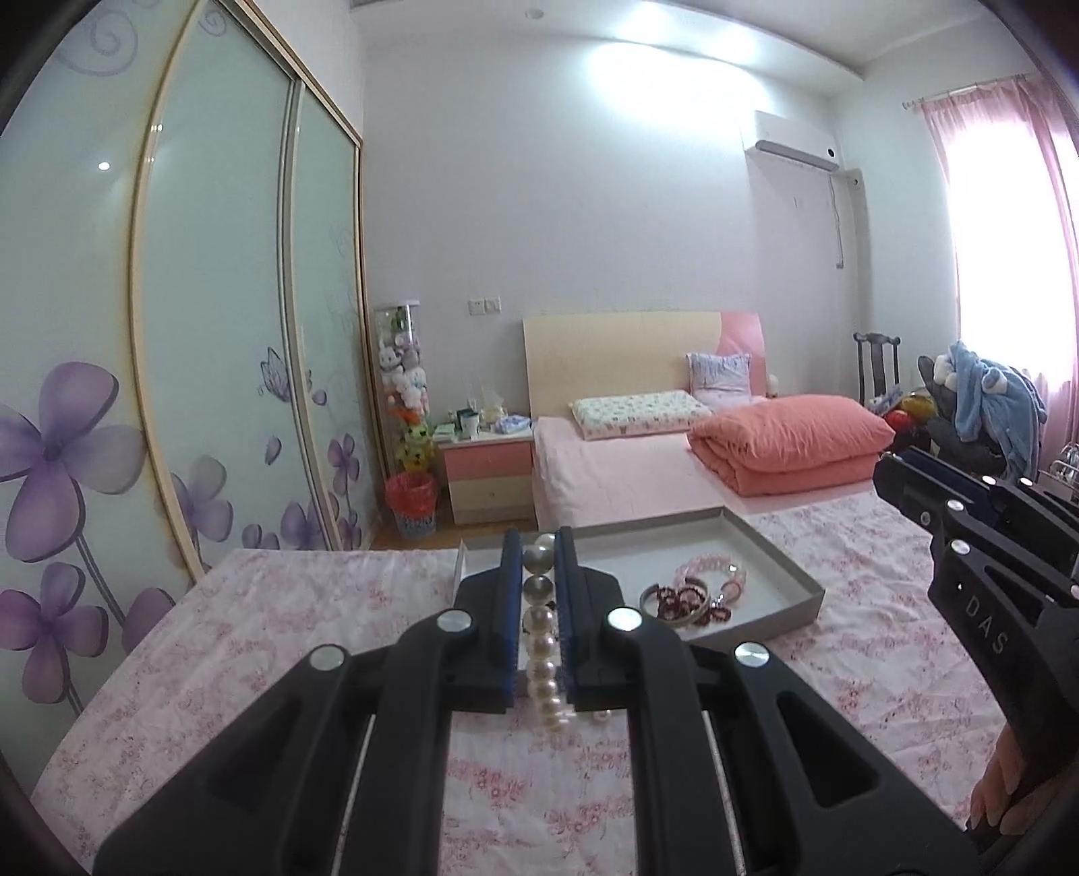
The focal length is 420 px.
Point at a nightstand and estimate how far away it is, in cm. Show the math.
Pixel: (489, 470)
Edges: (484, 432), (491, 521)
Apparent size = √((491 − 484)² + (521 − 432)²) = 89 px
Actual size ≈ 46.4 cm
Depth = focal length × actual size ÷ apparent size = 420 × 46.4 ÷ 89 = 219.0 cm
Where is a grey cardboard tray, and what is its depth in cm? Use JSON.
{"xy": [642, 552], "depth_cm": 45.5}
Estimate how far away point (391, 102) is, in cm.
179.2
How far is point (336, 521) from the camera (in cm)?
157.3
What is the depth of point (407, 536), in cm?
198.1
